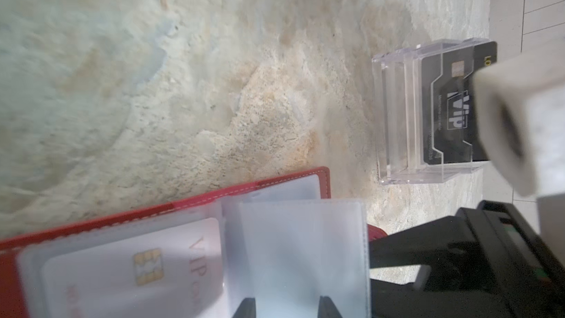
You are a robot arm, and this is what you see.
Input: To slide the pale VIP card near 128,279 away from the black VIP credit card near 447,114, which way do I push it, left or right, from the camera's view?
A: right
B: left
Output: B
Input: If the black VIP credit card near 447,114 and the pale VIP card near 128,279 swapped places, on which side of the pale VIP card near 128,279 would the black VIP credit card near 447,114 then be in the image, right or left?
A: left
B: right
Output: A
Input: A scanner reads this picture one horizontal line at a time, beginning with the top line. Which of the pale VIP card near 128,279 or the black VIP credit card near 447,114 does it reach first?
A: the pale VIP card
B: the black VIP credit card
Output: B
